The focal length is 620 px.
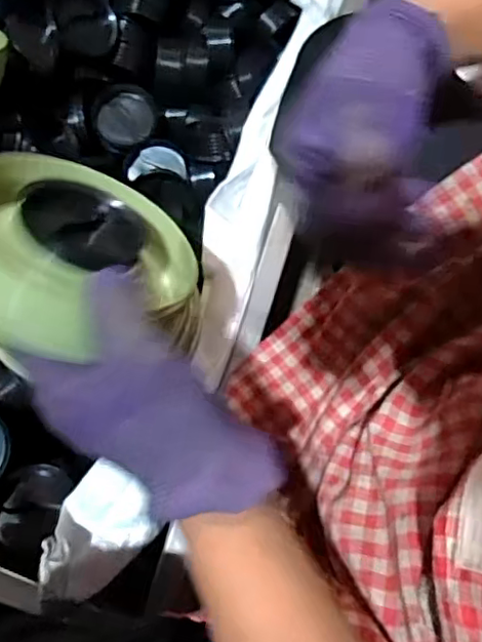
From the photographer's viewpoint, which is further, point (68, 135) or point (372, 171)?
point (68, 135)

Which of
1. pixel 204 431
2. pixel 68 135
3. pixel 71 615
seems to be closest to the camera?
pixel 204 431

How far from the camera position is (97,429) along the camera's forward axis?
0.262 m

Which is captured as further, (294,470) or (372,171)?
(294,470)

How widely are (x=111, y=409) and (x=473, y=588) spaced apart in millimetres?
150

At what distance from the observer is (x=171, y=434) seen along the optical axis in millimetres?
259

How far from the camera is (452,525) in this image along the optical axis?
0.256 m

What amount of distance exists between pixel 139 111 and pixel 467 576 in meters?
0.525

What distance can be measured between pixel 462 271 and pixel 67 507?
317 mm

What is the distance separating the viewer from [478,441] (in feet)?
1.104

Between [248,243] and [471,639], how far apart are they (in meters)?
0.333

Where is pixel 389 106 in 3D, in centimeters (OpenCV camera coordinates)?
(6.5, -9.7, 27.9)

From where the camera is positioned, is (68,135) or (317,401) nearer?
(317,401)

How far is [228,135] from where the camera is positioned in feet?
1.937

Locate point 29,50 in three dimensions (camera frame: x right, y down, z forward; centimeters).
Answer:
(-19.6, -25.0, 53.3)

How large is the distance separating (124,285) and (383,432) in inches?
7.47

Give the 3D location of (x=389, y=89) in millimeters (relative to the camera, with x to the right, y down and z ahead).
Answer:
(66, -106, 284)

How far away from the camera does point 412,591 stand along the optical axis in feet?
1.016

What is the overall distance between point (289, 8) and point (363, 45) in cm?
41.8

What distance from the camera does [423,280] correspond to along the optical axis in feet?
1.365

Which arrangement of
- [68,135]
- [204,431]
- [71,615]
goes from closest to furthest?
1. [204,431]
2. [71,615]
3. [68,135]

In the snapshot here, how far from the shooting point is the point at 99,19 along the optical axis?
1.912 feet

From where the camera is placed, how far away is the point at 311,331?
18.55 inches
